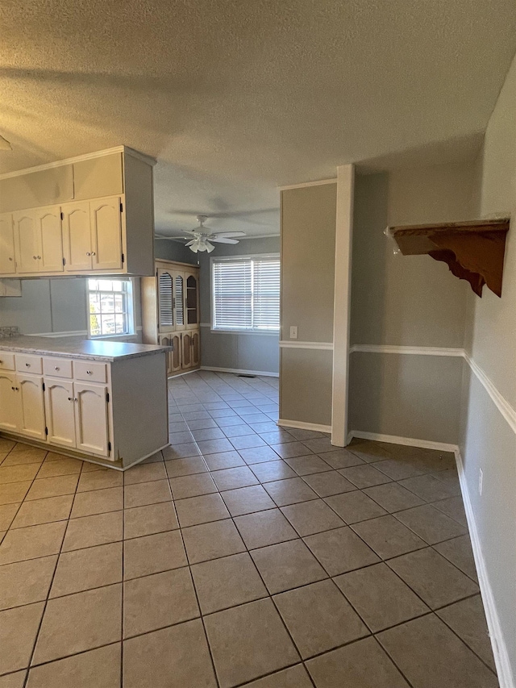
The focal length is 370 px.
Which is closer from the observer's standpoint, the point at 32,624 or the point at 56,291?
the point at 32,624

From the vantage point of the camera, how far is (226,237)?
4.95 m

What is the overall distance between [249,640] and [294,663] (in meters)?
0.19

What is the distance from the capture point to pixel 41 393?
10.2 feet

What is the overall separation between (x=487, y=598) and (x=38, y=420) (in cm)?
335

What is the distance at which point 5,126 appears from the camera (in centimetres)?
245

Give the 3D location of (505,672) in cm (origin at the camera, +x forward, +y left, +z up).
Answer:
(126, -86, -114)

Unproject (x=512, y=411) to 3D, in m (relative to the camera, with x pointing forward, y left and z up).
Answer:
(1.37, -0.95, -0.25)

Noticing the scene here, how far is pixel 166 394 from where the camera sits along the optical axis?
336cm

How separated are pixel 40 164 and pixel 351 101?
2.69 metres

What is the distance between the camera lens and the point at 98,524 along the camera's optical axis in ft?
7.20

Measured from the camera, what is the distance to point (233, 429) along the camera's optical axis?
3855mm

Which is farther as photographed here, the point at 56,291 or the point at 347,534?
the point at 56,291

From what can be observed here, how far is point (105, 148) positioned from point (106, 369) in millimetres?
1717

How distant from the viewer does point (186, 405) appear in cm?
475

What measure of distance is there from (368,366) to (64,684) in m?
2.95

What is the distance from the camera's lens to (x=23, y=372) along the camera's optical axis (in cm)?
318

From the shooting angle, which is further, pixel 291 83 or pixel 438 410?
pixel 438 410

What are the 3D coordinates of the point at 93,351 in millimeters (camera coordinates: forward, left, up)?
(2971, 1342, -59)

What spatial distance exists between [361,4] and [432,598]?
2540 millimetres

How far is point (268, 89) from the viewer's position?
201cm

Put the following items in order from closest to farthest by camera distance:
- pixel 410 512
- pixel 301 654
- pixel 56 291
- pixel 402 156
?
pixel 301 654, pixel 410 512, pixel 402 156, pixel 56 291

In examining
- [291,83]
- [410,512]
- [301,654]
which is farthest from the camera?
[410,512]
